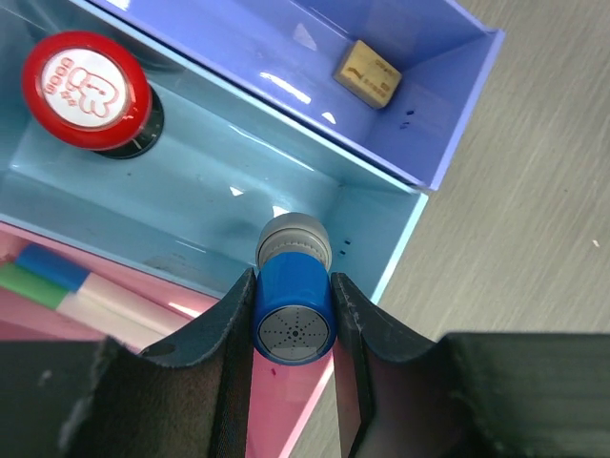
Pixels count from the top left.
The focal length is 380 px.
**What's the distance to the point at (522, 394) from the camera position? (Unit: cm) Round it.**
3

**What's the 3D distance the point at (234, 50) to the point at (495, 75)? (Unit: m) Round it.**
0.17

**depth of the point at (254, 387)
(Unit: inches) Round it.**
8

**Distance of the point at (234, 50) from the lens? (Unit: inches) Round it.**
8

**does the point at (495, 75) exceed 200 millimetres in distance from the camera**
Yes

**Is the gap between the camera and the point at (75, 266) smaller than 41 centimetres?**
Yes

